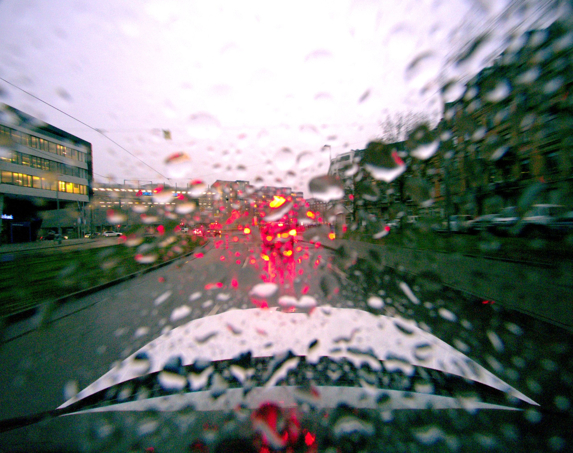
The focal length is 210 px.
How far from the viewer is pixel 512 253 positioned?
6.97m

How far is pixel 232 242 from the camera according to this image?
68.1 meters

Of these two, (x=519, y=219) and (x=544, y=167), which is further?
(x=544, y=167)

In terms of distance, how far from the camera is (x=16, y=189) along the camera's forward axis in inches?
1441

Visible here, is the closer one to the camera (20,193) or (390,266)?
(390,266)

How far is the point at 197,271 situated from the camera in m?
7.40

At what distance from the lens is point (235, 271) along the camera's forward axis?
7.53 meters

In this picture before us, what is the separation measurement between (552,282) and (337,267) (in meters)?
5.02

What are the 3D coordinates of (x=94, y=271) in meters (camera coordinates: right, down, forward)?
(-6.67, 1.57, 7.29)

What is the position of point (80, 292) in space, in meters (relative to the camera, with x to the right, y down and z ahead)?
(-4.89, 1.55, 5.00)

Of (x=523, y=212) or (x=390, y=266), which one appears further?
(x=523, y=212)

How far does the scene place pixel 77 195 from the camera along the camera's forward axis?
46.7 m

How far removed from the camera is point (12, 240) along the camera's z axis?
36616 millimetres

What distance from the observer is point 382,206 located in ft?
157

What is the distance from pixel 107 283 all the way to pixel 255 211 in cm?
4201

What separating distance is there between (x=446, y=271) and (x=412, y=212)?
1815 inches

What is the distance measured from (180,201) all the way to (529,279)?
3824cm

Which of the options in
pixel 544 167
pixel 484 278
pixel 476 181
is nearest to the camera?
pixel 484 278

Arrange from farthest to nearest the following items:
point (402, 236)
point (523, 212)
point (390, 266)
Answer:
point (402, 236) > point (523, 212) > point (390, 266)

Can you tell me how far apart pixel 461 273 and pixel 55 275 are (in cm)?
1210

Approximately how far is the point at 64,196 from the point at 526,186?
2938 inches

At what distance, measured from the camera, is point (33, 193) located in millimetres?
38932

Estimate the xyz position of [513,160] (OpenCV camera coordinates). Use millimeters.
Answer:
(25042, -7193, 24069)
